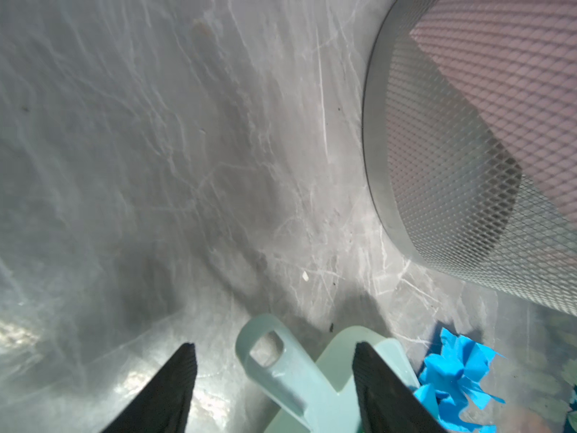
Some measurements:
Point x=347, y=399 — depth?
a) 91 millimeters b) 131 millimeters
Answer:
b
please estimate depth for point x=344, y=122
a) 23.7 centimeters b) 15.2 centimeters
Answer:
b
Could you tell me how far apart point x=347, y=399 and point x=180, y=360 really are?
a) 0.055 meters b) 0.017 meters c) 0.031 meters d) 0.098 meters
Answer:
d
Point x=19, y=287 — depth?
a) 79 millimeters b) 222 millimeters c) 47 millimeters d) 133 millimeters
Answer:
a
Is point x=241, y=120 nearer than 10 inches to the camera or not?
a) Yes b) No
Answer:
a
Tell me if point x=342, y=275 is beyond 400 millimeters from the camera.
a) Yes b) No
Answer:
b
